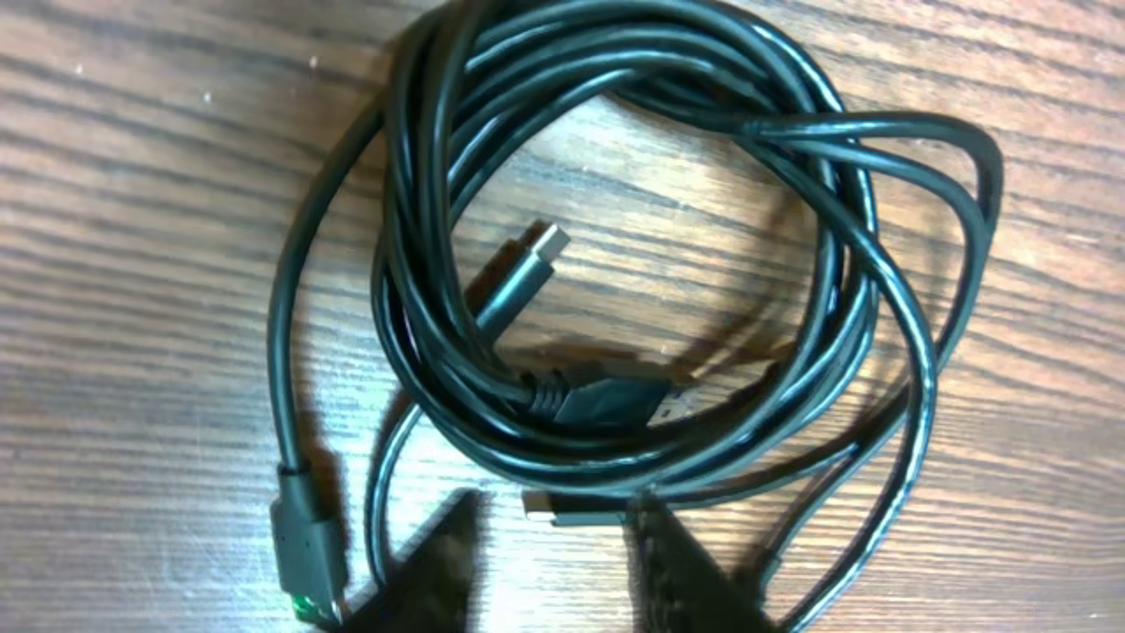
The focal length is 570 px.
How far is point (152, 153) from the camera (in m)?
0.102
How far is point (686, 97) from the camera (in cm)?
11.0
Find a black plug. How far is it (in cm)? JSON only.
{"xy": [306, 524], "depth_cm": 12.7}
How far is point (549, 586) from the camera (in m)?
0.162
